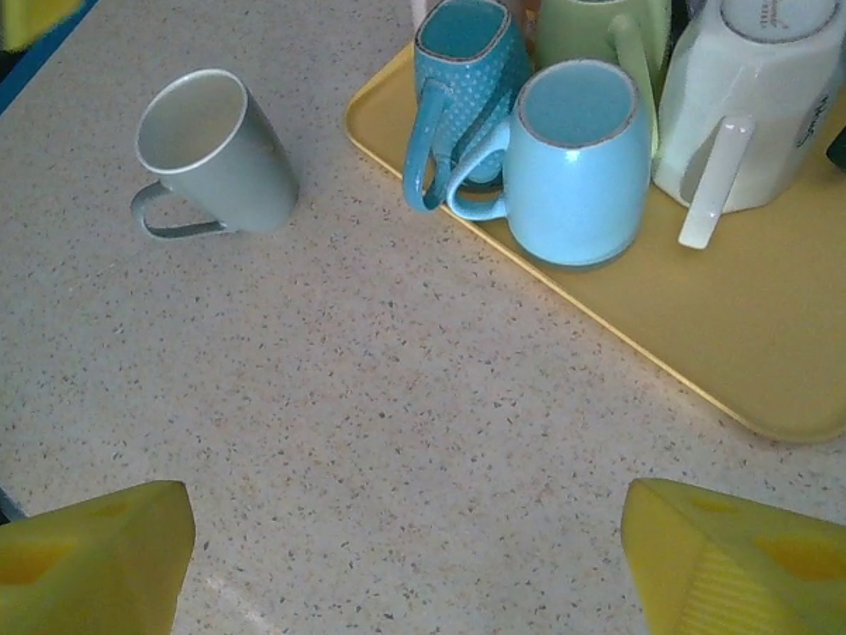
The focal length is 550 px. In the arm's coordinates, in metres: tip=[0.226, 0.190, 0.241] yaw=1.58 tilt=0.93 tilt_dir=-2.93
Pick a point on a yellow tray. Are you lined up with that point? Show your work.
Yellow tray: pixel (741, 317)
Going straight down, the gripper lands at: (519, 543)
Gap right in the image ≈ 0.134 m
Gap up in the image ≈ 0.113 m
Image right, in the arm's axes = (cos(yaw), sin(yaw)) = (cos(1.58), sin(1.58)) = (-0.009, 1.000)
Image up, in the arm's axes = (-sin(yaw), cos(yaw)) = (-1.000, -0.009)
Move = gap right × image right + gap up × image up = 0.134 × (-0.009, 1.000) + 0.113 × (-1.000, -0.009) = (-0.114, 0.133) m
Target = tip + move = (0.226, 0.190) + (-0.114, 0.133) = (0.112, 0.323) m
Distance to move = √((-0.114)² + 0.133²) = 0.175 m
Lined up (within 0.02 m)? 0.175 ≥ 0.02, so no
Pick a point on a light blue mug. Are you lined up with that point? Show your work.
Light blue mug: pixel (575, 138)
Going straight down, the gripper lands at: (519, 543)
Gap right in the image ≈ 0.052 m
Gap up in the image ≈ 0.170 m
Image right, in the arm's axes = (cos(yaw), sin(yaw)) = (cos(1.58), sin(1.58)) = (-0.009, 1.000)
Image up, in the arm's axes = (-sin(yaw), cos(yaw)) = (-1.000, -0.009)
Move = gap right × image right + gap up × image up = 0.052 × (-0.009, 1.000) + 0.170 × (-1.000, -0.009) = (-0.170, 0.050) m
Target = tip + move = (0.226, 0.190) + (-0.170, 0.050) = (0.056, 0.240) m
Distance to move = √((-0.170)² + 0.050²) = 0.177 m
Lined up (within 0.02 m)? 0.177 ≥ 0.02, so no
